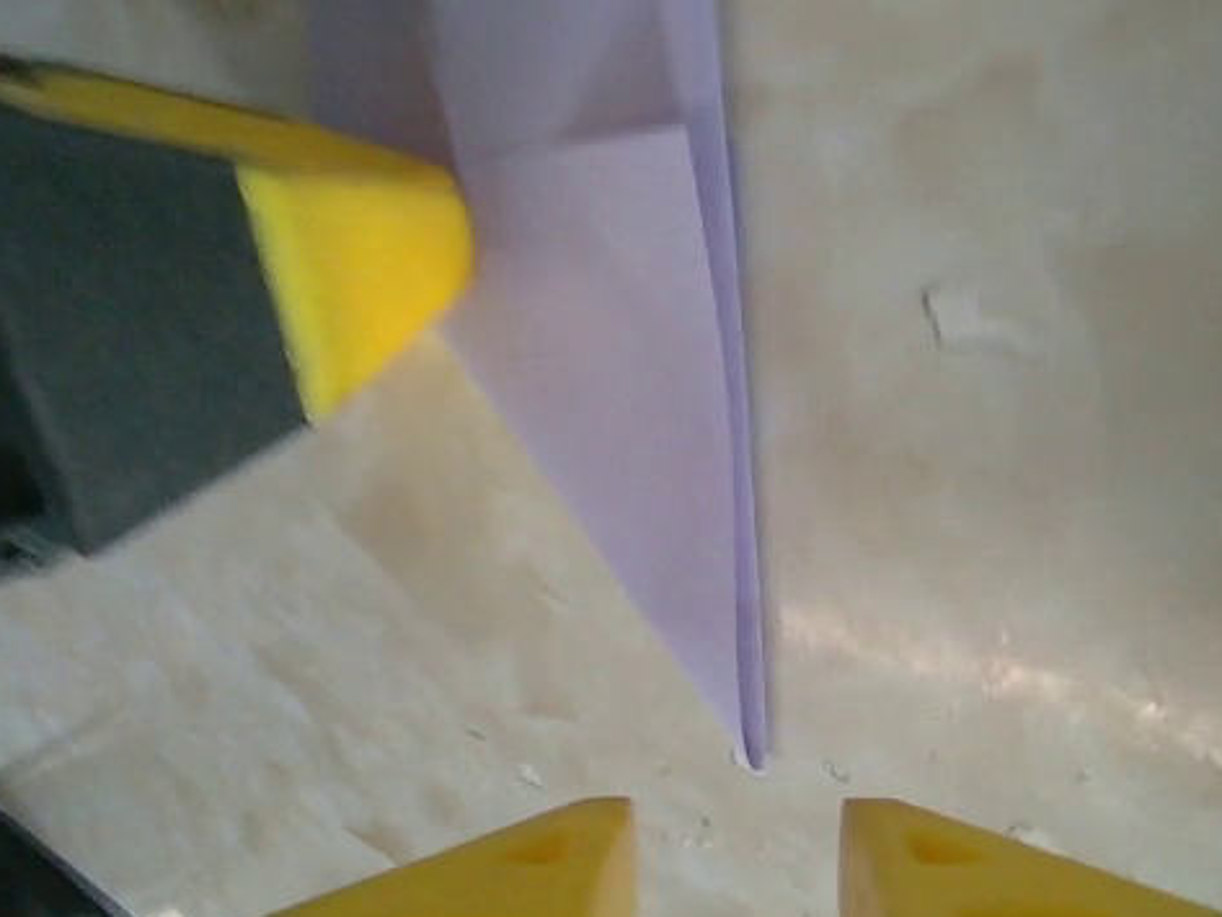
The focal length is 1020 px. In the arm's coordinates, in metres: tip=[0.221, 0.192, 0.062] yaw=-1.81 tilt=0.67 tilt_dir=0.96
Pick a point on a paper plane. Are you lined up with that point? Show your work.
Paper plane: pixel (618, 326)
Going straight down, the gripper lands at: (978, 657)
Offset right in the image ≈ -0.061 m
Offset up in the image ≈ 0.041 m
Image right, in the arm's axes = (cos(yaw), sin(yaw)) = (cos(-1.81), sin(-1.81)) = (-0.237, -0.972)
Image up, in the arm's axes = (-sin(yaw), cos(yaw)) = (0.972, -0.237)
Move = offset right × image right + offset up × image up = -0.061 × (-0.237, -0.972) + 0.041 × (0.972, -0.237) = (0.054, 0.050) m
Goal = tip + move = (0.221, 0.192) + (0.054, 0.050) = (0.275, 0.242) m
Distance to move = √(0.054² + 0.050²) = 0.074 m
Lined up (within 0.02 m)? 0.074 ≥ 0.02, so no
